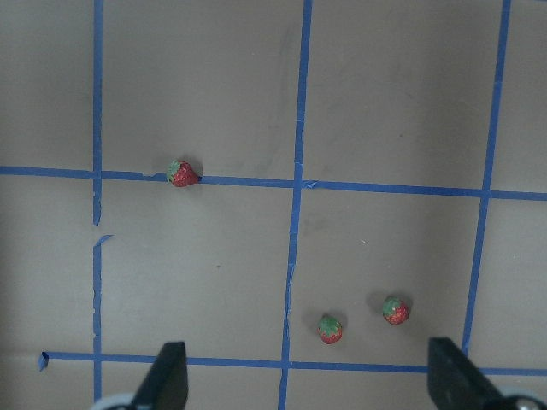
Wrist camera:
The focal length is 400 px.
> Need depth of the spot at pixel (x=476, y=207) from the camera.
Approximately 497 mm.
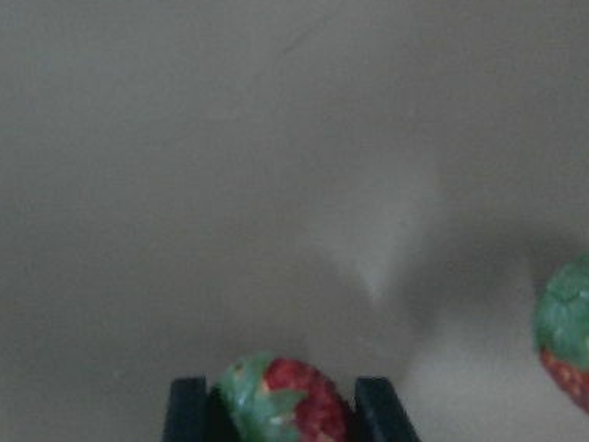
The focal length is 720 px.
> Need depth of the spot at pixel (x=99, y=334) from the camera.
Approximately 171 mm.
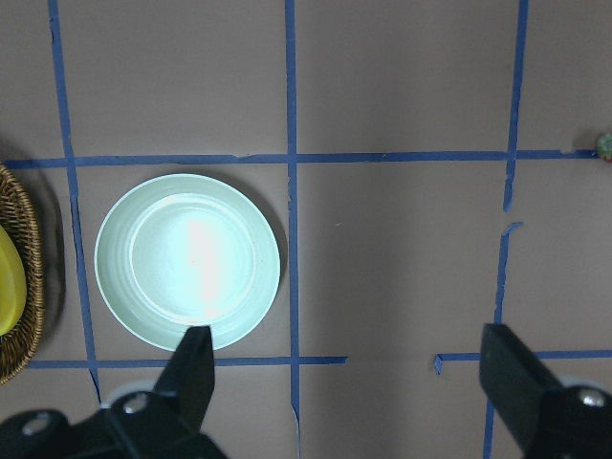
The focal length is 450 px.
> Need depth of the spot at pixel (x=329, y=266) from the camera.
Approximately 510 mm.
